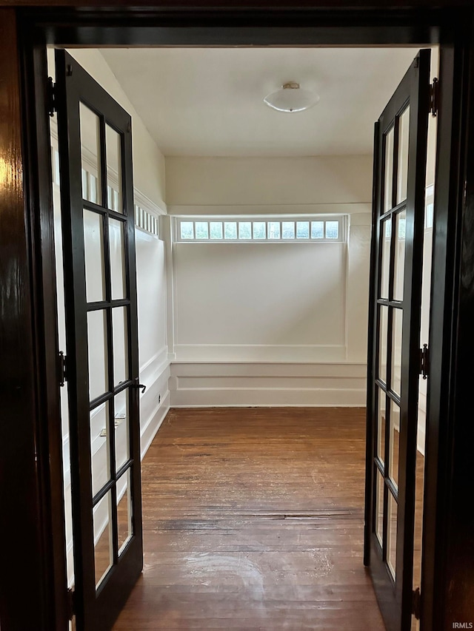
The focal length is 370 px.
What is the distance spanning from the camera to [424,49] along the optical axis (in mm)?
1233

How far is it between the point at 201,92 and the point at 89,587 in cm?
299

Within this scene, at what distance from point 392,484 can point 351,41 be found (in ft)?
5.33

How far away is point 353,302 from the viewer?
4.46m

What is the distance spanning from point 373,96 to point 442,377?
2.53m

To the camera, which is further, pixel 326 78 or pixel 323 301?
pixel 323 301

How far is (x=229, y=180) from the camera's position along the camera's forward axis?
4.26 meters

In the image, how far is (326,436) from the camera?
363 cm

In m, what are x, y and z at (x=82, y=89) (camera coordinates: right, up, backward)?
(-0.55, 0.81, -1.33)

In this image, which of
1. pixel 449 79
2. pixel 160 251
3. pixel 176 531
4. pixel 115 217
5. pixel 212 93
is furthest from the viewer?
pixel 160 251

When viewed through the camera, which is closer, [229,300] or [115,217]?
[115,217]

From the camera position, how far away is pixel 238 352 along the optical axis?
4.62 meters

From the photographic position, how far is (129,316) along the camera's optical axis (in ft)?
5.92

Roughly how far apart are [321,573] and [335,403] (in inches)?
106

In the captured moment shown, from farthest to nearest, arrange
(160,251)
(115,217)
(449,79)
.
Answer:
(160,251) > (115,217) > (449,79)

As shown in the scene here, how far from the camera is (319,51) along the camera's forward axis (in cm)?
223

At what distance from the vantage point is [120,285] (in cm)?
176

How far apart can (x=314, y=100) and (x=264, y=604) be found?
10.2 feet

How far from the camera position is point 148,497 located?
2.62m

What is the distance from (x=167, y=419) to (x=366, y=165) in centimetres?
361

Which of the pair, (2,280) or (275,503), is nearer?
(2,280)

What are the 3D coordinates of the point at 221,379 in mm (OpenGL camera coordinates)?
(-193, -782, -4527)

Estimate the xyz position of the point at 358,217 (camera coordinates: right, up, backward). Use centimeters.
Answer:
(141, 115, -435)
